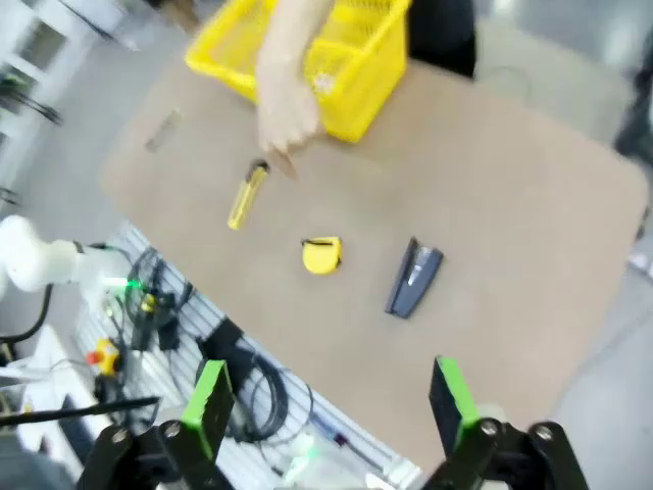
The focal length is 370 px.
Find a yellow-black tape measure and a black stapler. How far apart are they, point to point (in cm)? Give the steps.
Yellow-black tape measure: at (320, 255), depth: about 58.8 cm
Black stapler: at (412, 277), depth: about 52.8 cm
Difference across the image: about 13.8 cm
Depth difference = 58.8 - 52.8 = 6.0 cm
Total distance = sqrt(difference across the image^2 + depth difference^2) = sqrt(13.8^2 + 6.0^2) = 15.0 cm
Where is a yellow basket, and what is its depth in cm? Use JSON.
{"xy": [328, 45], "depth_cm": 69.9}
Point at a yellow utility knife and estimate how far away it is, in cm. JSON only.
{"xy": [247, 196], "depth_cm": 68.6}
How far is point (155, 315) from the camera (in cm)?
87.6
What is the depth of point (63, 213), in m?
2.439
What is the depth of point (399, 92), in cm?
62.8
